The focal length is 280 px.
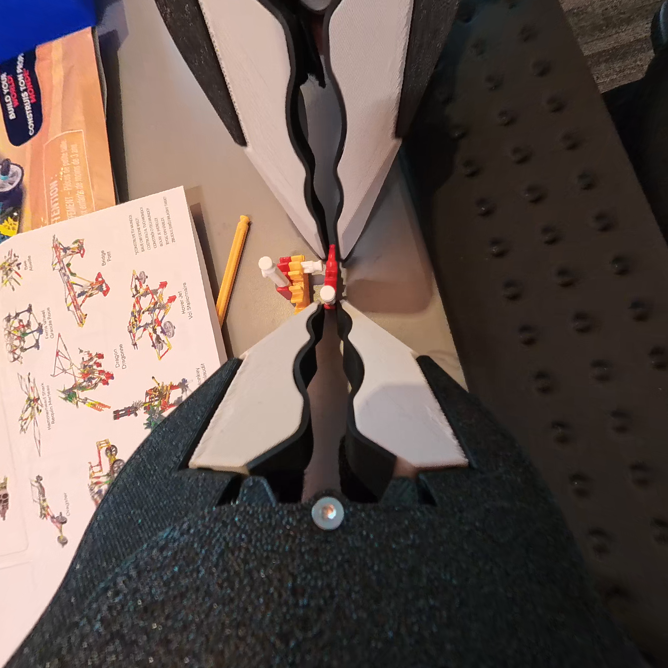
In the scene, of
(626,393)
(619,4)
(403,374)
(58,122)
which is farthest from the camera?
(619,4)

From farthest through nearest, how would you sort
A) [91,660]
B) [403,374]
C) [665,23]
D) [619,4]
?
[619,4] → [665,23] → [403,374] → [91,660]

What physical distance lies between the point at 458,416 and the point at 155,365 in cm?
15.2

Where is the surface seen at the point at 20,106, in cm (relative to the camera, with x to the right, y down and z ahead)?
(-21.5, -15.6, 19.2)

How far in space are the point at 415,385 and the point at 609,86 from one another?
1494 millimetres

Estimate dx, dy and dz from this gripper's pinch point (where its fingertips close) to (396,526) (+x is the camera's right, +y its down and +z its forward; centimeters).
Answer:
(1.1, 4.9, -10.2)

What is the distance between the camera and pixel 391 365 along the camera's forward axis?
3.61 inches

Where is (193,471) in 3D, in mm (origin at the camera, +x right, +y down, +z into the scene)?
(-31, 30, 62)

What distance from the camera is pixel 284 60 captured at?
0.301ft

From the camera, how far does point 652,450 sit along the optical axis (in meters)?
0.115

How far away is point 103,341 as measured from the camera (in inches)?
6.20

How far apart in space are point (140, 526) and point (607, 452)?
0.164m

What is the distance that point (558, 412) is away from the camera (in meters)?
0.122

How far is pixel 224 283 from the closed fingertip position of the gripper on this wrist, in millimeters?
67

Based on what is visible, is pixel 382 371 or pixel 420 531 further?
pixel 382 371

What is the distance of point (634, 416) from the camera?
4.61 inches

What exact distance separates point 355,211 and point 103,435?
17.6cm

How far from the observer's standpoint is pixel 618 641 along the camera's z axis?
41mm

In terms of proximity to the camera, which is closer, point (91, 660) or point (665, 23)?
point (91, 660)

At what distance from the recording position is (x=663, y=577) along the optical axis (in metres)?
0.109

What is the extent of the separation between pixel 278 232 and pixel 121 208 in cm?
9.4

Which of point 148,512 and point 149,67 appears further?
point 149,67

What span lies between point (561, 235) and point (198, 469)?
170 millimetres

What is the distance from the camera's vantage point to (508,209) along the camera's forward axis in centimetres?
13.5

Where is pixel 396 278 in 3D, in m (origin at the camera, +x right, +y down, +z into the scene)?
(0.035, -0.031, 0.158)

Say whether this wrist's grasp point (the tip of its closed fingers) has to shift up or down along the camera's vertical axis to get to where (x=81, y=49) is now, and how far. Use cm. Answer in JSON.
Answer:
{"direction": "up", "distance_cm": 17.2}

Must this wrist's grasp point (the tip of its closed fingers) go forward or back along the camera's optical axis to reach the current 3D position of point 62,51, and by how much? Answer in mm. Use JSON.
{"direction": "forward", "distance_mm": 35}
